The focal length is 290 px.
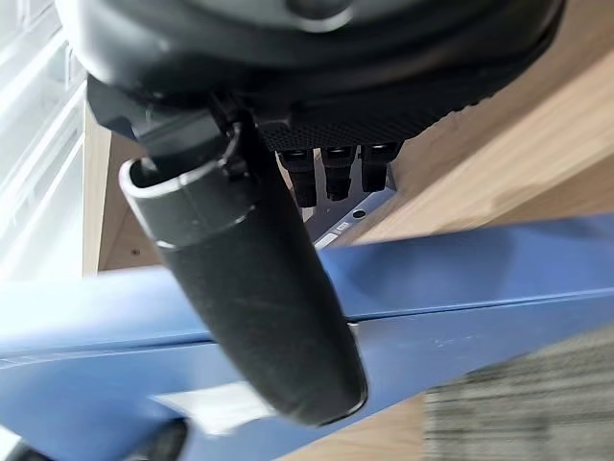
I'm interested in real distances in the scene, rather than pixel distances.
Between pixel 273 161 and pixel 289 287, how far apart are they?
29mm

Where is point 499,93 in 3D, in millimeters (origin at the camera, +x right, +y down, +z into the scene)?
(216, -164, 326)

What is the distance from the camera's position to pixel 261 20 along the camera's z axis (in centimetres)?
4.2

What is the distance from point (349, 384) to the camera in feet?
0.271

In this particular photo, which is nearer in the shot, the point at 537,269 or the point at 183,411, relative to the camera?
the point at 537,269

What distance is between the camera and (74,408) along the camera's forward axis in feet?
0.528

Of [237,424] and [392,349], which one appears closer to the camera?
[392,349]

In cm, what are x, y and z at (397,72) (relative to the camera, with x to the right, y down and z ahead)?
(1.6, -3.0, 5.2)

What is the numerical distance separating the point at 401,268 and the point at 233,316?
0.098 meters

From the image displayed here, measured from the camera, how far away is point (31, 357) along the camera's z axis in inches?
4.96

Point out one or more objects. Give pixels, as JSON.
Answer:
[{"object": "folder", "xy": [460, 287]}]

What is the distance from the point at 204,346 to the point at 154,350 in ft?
0.071

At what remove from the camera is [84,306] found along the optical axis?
132 millimetres

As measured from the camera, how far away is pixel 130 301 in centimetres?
12.9

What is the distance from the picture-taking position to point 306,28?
0.046 meters

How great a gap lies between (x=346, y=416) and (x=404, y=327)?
0.062 meters

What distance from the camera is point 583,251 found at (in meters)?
0.149

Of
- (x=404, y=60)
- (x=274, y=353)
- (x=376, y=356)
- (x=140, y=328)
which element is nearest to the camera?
(x=404, y=60)
